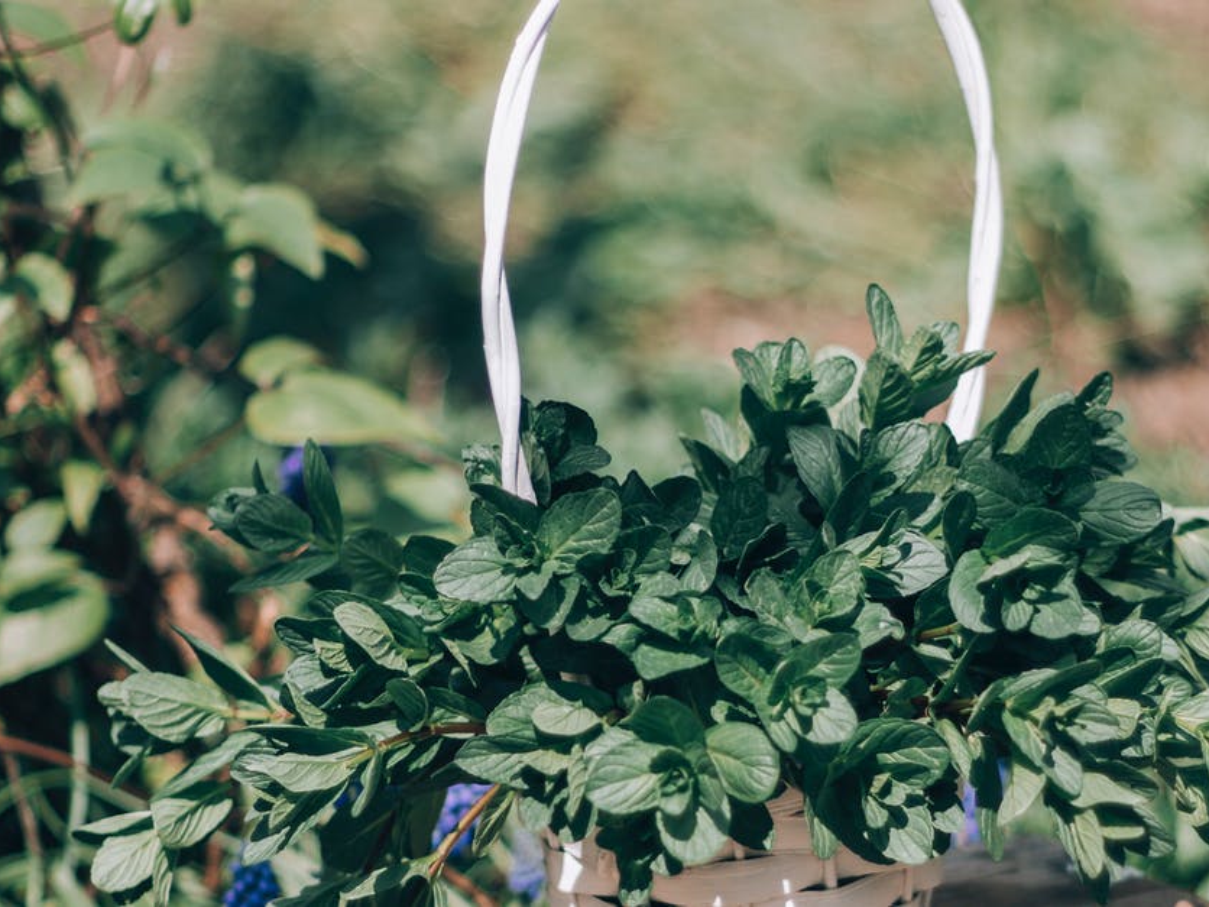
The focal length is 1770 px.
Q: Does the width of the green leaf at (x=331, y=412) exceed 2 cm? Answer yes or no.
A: Yes.
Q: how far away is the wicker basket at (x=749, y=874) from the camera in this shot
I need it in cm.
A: I'd estimate 58.1 cm.
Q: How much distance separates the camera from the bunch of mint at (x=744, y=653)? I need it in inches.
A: Its depth is about 21.8 in.
